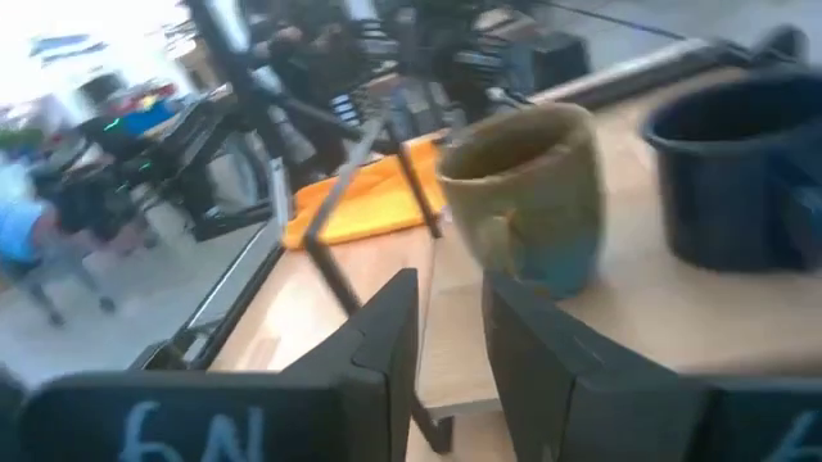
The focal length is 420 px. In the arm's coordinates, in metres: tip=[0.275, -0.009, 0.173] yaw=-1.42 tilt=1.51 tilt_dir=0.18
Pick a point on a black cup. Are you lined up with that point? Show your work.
Black cup: at (760, 141)
Where the gripper would land, going straight down: below the image
Error right in the image: about 0.158 m
Error up in the image: about 0.112 m
Image right, in the arm's axes = (cos(yaw), sin(yaw)) = (cos(-1.42), sin(-1.42)) = (0.150, -0.989)
Image up, in the arm's axes = (-sin(yaw), cos(yaw)) = (0.989, 0.150)
Move = error right * image right + error up * image up = 0.158 * (0.150, -0.989) + 0.112 * (0.989, 0.150) = (0.134, -0.139) m
Goal = tip + move = (0.275, -0.009) + (0.134, -0.139) = (0.409, -0.148) m
Length of the move = sqrt(0.134^2 + (-0.139)^2) = 0.193 m
Lined up (within 0.02 m)? 0.193 >= 0.02, so no
